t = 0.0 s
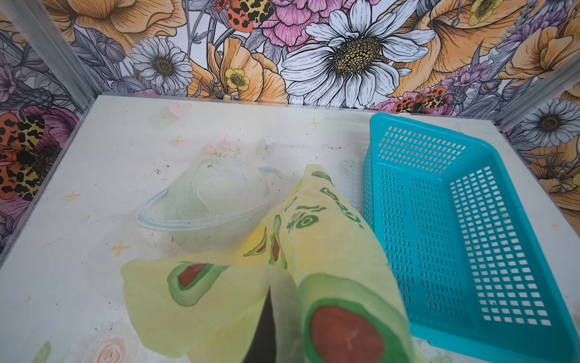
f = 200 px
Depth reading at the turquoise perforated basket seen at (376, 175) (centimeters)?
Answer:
33.8 cm.
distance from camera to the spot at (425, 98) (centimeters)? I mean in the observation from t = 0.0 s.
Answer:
59.4 cm.
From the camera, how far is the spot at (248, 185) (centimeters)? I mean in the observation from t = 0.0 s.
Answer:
41.7 cm.
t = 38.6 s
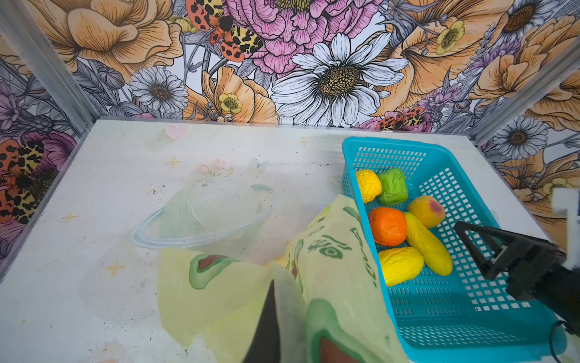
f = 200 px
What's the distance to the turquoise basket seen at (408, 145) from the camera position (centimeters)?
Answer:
45.8 cm.
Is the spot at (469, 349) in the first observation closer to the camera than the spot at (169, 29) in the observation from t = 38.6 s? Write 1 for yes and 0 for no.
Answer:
1
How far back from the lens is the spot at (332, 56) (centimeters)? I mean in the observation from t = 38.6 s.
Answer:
47.8 cm.
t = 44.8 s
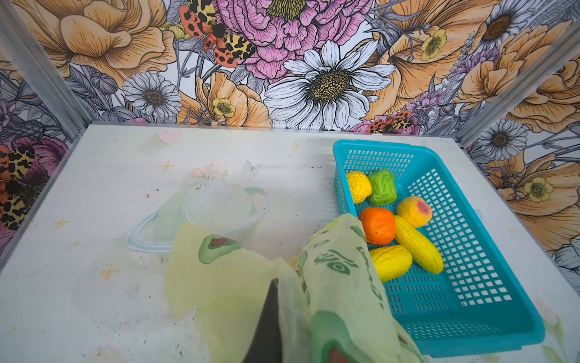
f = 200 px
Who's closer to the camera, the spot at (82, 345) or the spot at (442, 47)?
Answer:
The spot at (82, 345).
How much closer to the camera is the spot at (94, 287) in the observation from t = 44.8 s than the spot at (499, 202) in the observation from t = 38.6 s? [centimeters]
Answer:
22.0 cm.
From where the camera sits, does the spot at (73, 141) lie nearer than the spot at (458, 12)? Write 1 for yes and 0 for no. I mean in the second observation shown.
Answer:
0
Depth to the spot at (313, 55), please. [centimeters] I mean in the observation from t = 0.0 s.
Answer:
47.3 cm.
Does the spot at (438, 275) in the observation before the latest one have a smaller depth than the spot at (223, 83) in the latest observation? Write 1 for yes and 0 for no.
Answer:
1
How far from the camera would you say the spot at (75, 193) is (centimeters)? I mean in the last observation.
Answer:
40.5 cm.
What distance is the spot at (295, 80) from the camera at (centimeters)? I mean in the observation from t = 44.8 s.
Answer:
52.0 cm.
